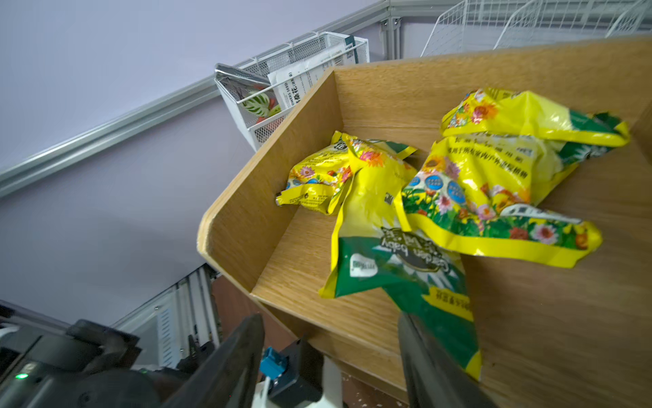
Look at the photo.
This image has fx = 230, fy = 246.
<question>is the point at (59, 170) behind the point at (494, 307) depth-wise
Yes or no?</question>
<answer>Yes</answer>
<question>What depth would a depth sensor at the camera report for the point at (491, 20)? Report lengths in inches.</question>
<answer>The camera is 16.3 in from the point at (491, 20).</answer>
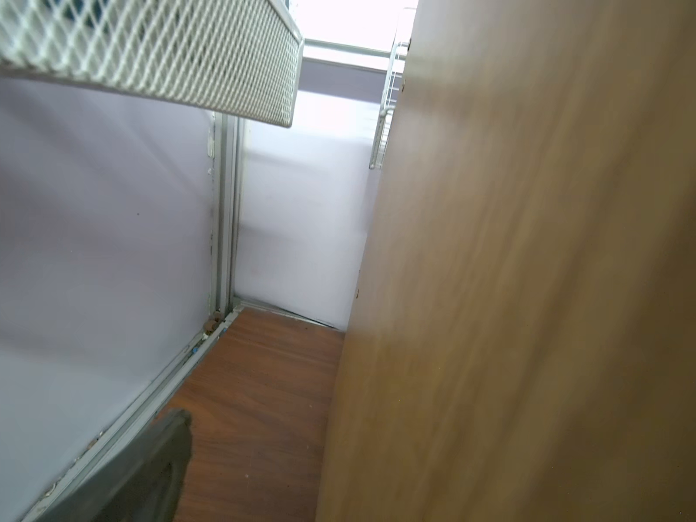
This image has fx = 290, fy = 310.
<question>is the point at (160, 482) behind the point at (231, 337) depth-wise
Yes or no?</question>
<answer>No</answer>
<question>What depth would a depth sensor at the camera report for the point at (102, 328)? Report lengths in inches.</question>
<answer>The camera is 10.6 in from the point at (102, 328).</answer>
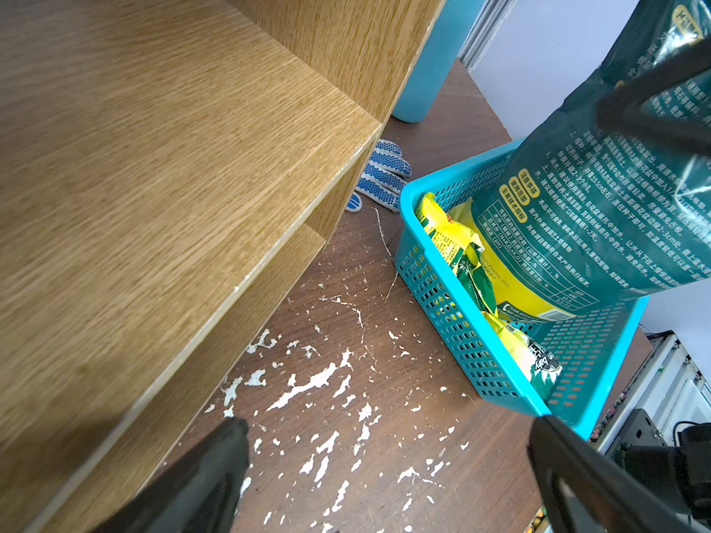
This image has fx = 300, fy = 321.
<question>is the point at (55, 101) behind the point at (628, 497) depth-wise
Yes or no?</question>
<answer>Yes</answer>
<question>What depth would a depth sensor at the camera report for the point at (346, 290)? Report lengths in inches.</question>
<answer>The camera is 13.3 in from the point at (346, 290).</answer>
